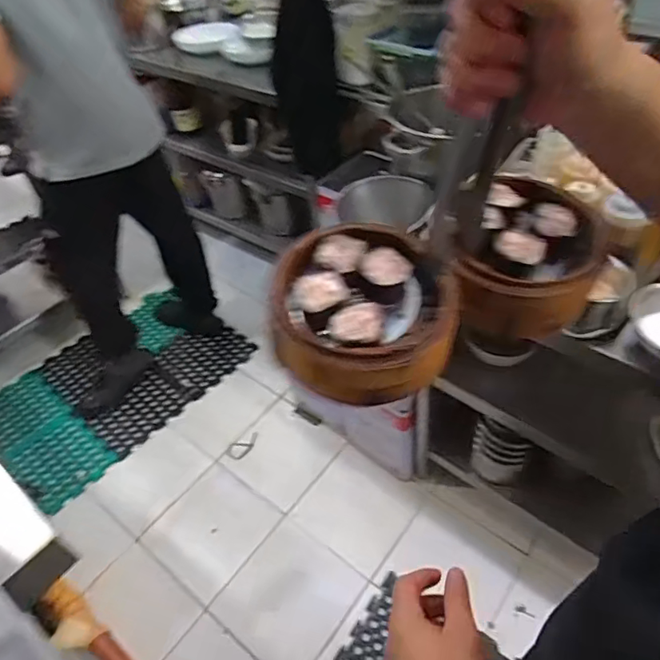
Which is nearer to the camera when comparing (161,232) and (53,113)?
(53,113)

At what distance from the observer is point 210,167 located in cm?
219.8

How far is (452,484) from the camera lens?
1557mm

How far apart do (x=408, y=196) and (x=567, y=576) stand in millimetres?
1049

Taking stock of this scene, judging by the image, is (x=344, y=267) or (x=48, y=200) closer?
(x=344, y=267)

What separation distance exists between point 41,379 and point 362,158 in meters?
1.489

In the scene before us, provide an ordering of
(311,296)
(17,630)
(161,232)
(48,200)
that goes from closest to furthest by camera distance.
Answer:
(311,296) < (17,630) < (48,200) < (161,232)

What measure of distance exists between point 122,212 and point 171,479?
0.922m

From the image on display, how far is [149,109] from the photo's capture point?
5.470 feet

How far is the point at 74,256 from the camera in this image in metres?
1.922

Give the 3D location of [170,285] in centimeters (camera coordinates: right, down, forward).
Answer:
(-61.8, -17.7, 208.3)

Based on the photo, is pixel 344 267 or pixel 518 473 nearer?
pixel 344 267

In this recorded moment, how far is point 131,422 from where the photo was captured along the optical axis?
1.893m

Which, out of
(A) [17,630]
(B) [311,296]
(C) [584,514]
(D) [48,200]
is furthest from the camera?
(D) [48,200]

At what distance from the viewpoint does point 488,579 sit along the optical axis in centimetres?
137.6

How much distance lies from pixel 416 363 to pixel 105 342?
1.953 meters

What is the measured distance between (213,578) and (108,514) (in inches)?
15.68

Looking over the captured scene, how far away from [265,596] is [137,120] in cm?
142.2

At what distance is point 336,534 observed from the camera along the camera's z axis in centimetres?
148.3

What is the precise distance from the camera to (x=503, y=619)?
1312 mm

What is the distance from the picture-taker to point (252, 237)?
245.3 cm

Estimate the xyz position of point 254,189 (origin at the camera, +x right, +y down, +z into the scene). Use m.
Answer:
(-0.312, -0.589, 2.191)

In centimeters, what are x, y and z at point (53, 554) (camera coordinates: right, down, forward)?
(-36.8, 29.9, 73.9)
